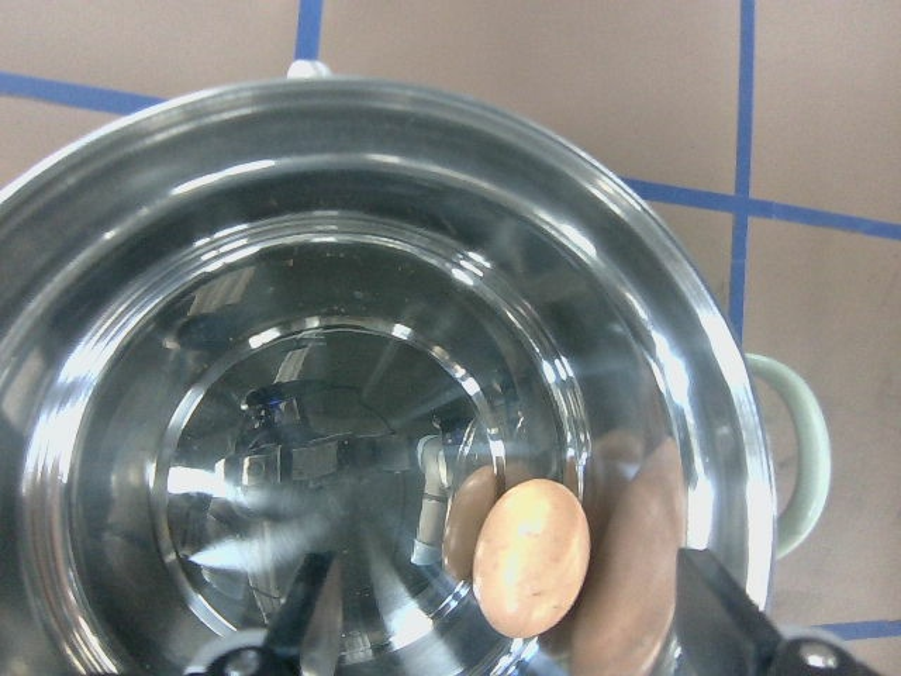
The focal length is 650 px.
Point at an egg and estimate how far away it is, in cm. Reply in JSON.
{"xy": [532, 545], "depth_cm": 24.2}
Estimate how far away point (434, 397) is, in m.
0.274
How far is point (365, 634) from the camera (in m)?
0.260
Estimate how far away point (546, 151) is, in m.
0.182
